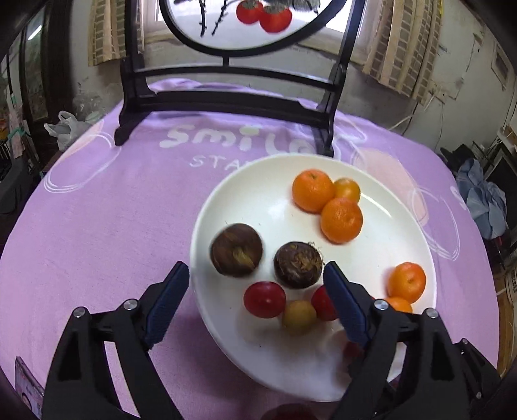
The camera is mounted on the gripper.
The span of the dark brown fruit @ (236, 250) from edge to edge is 42 mm.
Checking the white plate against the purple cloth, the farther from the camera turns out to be the purple cloth.
